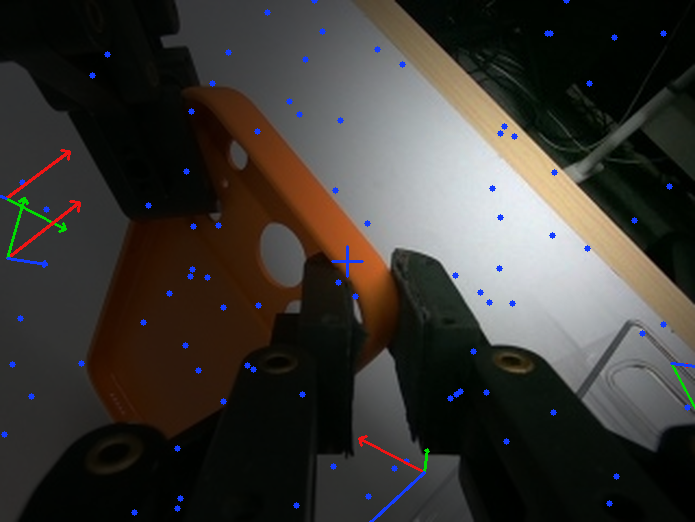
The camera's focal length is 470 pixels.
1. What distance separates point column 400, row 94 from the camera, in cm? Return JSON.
{"answer_cm": 42.6}
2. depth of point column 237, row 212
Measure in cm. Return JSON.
{"answer_cm": 10.3}
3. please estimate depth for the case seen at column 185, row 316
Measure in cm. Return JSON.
{"answer_cm": 13.5}
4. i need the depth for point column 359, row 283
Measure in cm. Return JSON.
{"answer_cm": 8.2}
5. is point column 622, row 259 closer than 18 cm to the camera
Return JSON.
{"answer": false}
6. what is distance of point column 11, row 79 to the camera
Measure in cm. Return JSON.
{"answer_cm": 28.4}
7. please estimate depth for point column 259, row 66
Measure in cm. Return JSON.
{"answer_cm": 37.5}
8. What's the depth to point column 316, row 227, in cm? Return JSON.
{"answer_cm": 8.3}
